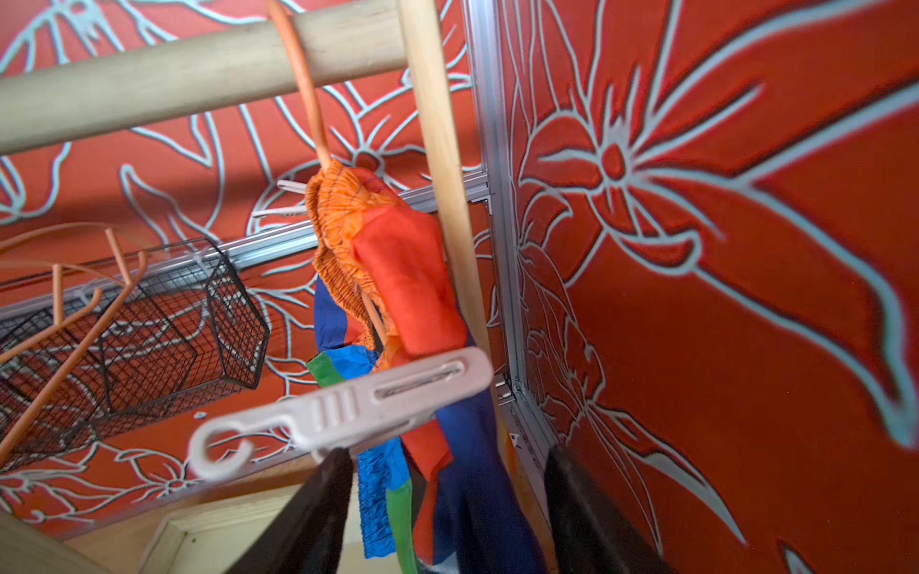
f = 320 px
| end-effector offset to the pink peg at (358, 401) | left 0.024 metres, up 0.026 metres, back 0.003 metres |
